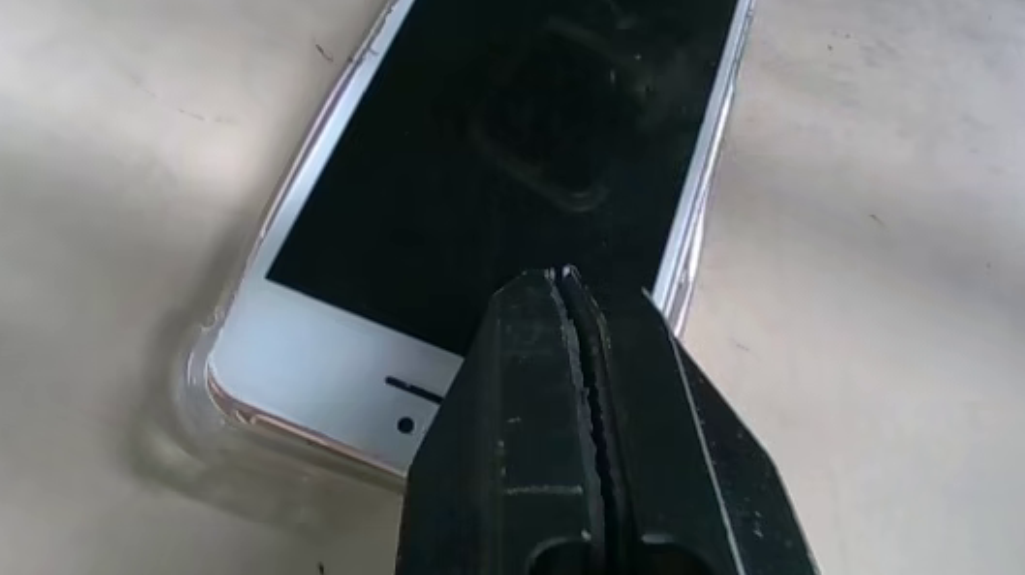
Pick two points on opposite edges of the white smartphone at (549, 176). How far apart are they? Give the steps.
Physical size ≈ 6.2 cm
Endpoints: (336, 89), (700, 239)
Apparent size = √((700 - 336)² + (239 - 89)²) = 394 px
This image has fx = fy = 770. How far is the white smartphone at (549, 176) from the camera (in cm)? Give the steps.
Distance from the camera = focal length · physical size / apparent size = 770 · 6.2 / 394 = 12.1 cm
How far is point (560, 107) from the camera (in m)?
0.12
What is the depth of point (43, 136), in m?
0.11
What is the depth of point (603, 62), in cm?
12.8
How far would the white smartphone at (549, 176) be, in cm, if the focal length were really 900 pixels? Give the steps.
Distance from the camera = focal length · physical size / apparent size = 900 · 6.2 / 394 = 14.2 cm
